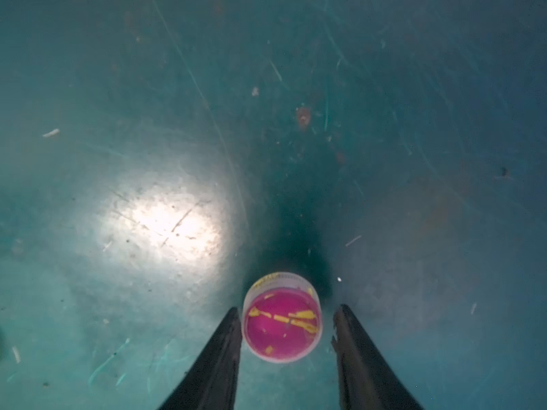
Depth to pixel column 235, row 326, please.
Answer: ~9 cm
Can you tell how far the lid @ column 282, row 322 is from the camera?
Answer: ~9 cm
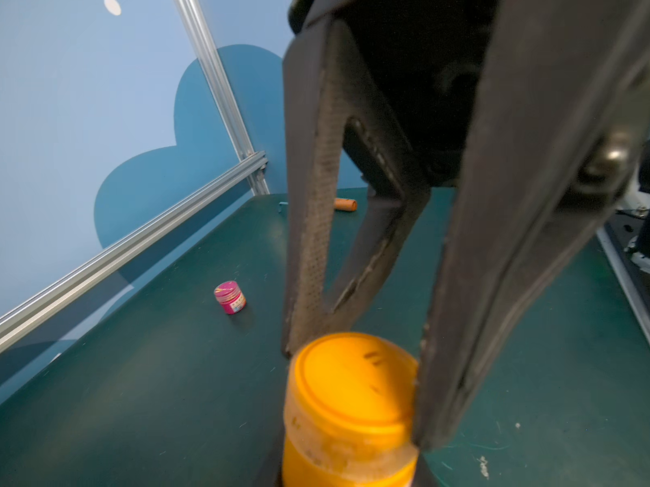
Depth to the orange lid @ column 352, row 379, please.
Answer: ~6 cm
Can you tell how far pixel column 81, row 404 is from the camera?
Answer: ~32 cm
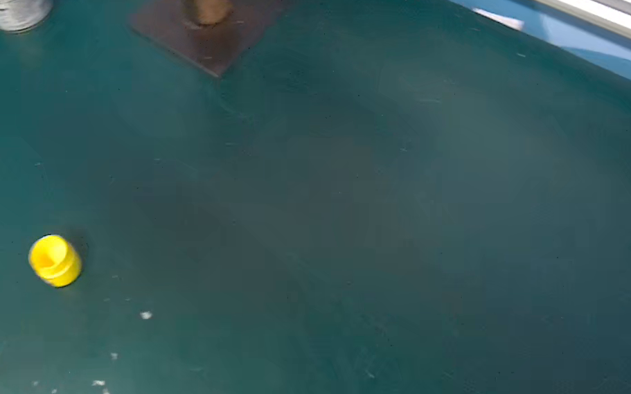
Depth to pixel column 456, row 357, please.
Answer: ~38 cm
Can you tell how far pixel column 195, row 344 is from the camera?
Answer: ~36 cm
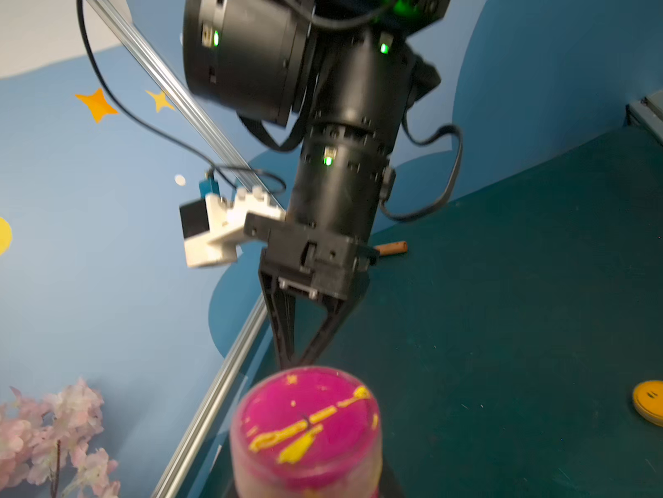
Depth to the jar @ column 306, row 431, please.
Answer: ~6 cm
Can you tell how far pixel column 611, row 285 is from the camera?
Answer: ~34 cm
